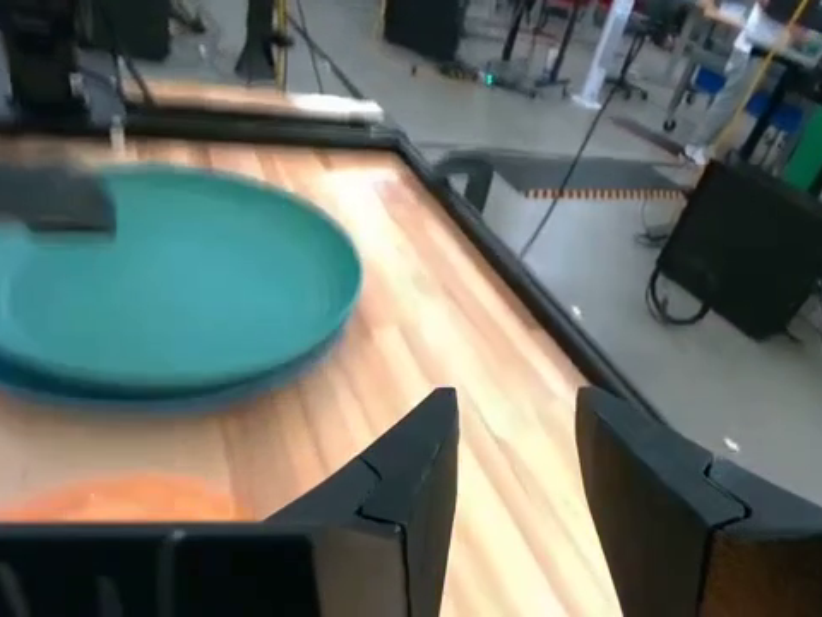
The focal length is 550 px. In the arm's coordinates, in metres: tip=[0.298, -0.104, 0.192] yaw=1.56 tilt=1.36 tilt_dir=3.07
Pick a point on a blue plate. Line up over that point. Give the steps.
Blue plate: at (28, 376)
Where the gripper would land: below the image
Offset right in the image ≈ -0.210 m
Offset up in the image ≈ 0.143 m
Image right, in the arm's axes = (cos(yaw), sin(yaw)) = (cos(1.56), sin(1.56)) = (0.011, 1.000)
Image up, in the arm's axes = (-sin(yaw), cos(yaw)) = (-1.000, 0.011)
Move = offset right × image right + offset up × image up = -0.210 × (0.011, 1.000) + 0.143 × (-1.000, 0.011) = (-0.145, -0.208) m
Target = tip + move = (0.298, -0.104) + (-0.145, -0.208) = (0.153, -0.312) m
Distance to move = √((-0.145)² + (-0.208)²) = 0.254 m
Lined up before the move (within 0.02 m)? 0.254 ≥ 0.02, so no
